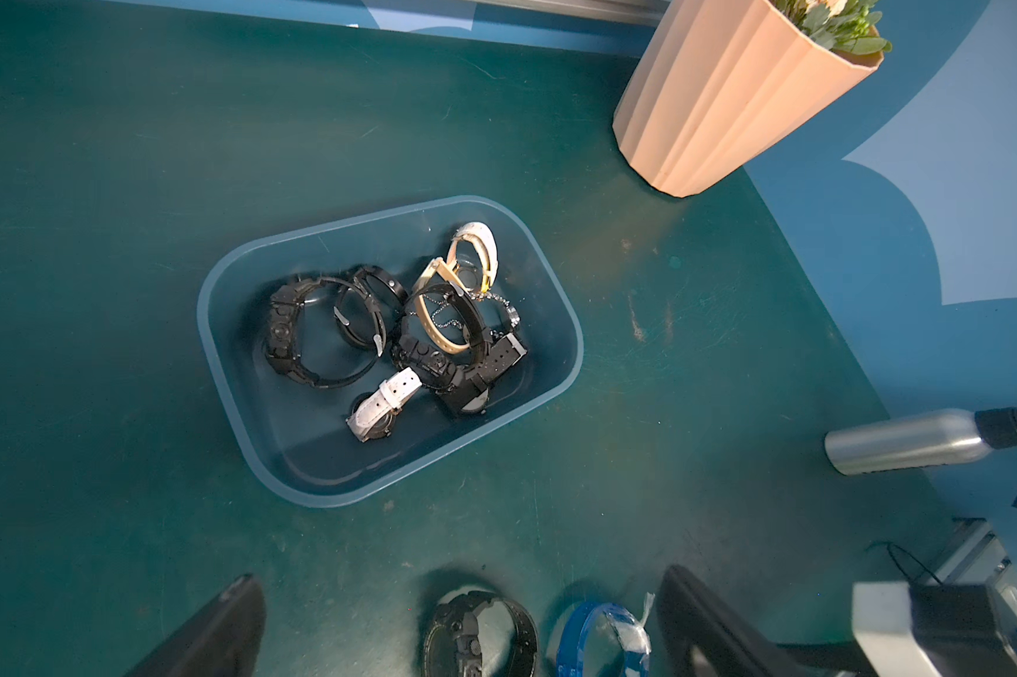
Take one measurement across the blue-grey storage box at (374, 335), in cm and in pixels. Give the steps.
Real size ≈ 23.8 cm
Endpoints: (225, 410), (541, 252)
Size in the image = sqrt((541 - 225)^2 + (410 - 252)^2) = 353 px
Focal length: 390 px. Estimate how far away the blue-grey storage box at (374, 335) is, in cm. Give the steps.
Depth = focal length * real size / size in the image = 390 * 23.8 / 353 = 26.3 cm
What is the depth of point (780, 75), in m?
0.345
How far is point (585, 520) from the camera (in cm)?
32.2
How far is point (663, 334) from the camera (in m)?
0.416
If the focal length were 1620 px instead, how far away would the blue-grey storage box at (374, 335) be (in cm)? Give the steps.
Depth = focal length * real size / size in the image = 1620 * 23.8 / 353 = 109.2 cm
